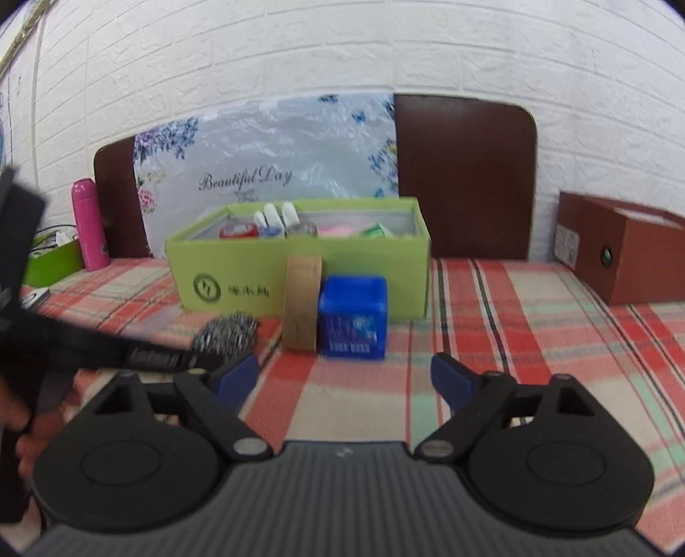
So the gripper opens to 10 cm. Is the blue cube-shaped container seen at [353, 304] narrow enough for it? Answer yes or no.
Yes

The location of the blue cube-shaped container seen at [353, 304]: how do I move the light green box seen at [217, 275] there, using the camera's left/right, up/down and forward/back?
14.1 cm to the right / 2.3 cm down / 7.1 cm back

